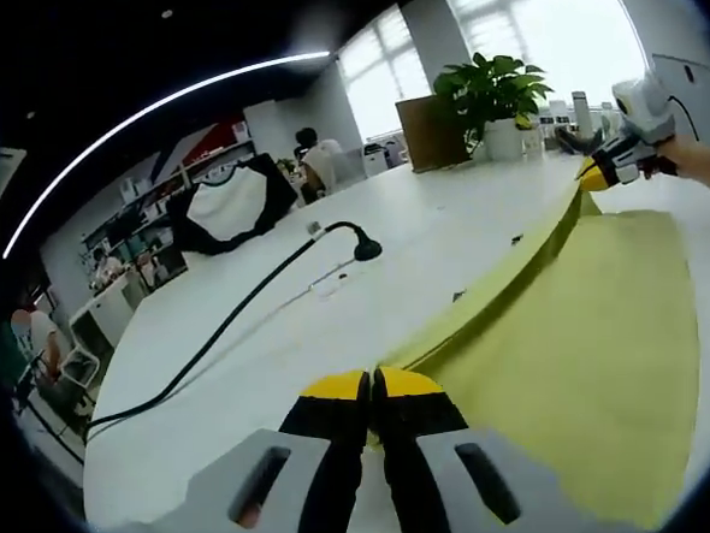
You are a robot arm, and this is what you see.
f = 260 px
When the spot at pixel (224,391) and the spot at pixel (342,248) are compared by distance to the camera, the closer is the spot at pixel (224,391).
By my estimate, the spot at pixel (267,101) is 407.8 cm from the camera.
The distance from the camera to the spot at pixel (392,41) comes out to 220.6 cm.
